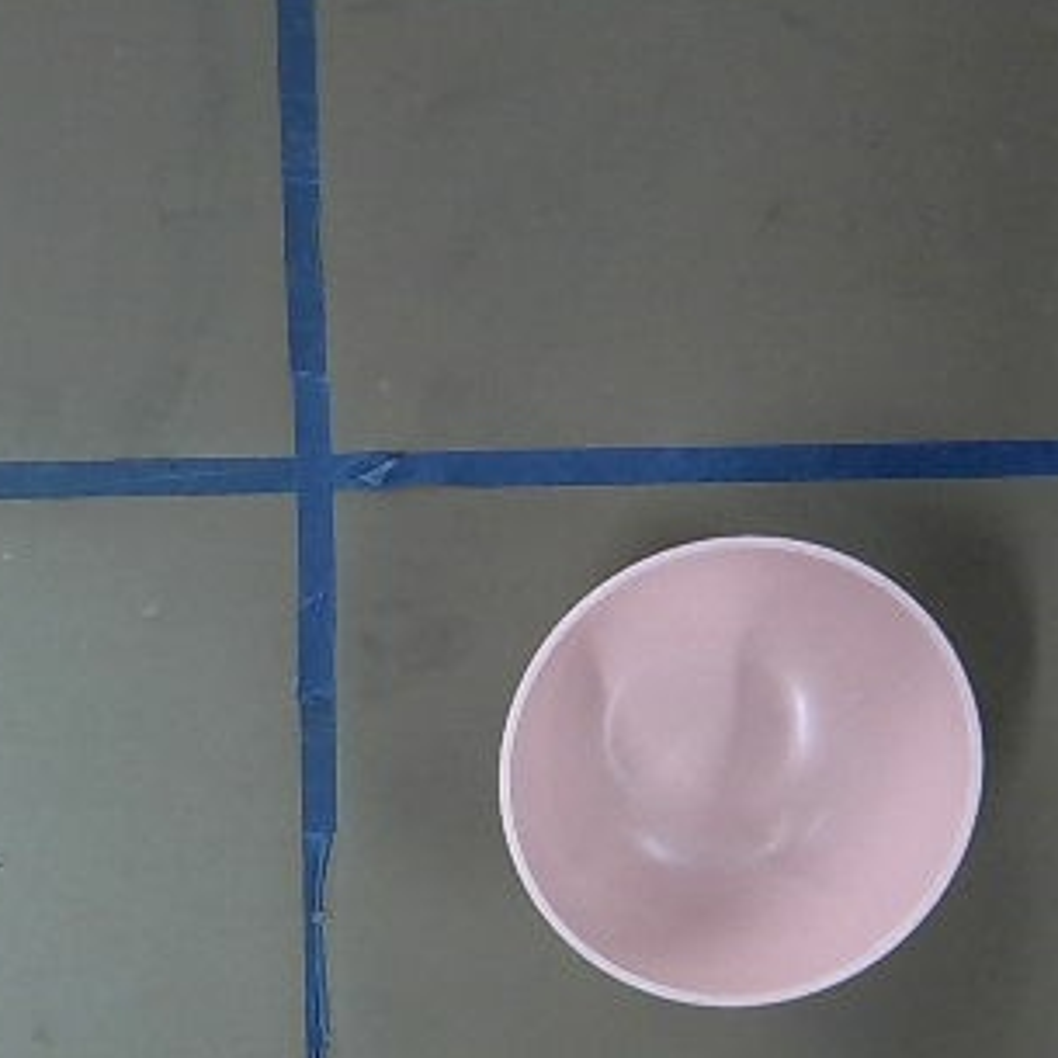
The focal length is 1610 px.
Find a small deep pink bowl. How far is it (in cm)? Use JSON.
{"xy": [740, 761], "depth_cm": 44.6}
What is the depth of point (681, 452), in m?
0.434
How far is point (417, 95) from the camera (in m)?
0.415
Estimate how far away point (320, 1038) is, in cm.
46.6
